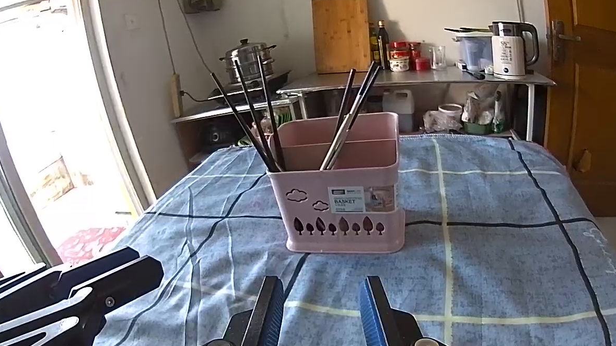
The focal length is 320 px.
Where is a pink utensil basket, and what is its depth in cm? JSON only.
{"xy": [343, 210], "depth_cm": 35.8}
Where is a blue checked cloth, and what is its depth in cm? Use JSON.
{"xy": [505, 269], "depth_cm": 29.7}
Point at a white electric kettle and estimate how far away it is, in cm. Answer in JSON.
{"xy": [511, 61], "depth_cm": 100.6}
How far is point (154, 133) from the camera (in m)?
1.478
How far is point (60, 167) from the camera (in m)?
3.119
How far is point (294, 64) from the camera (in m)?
1.733
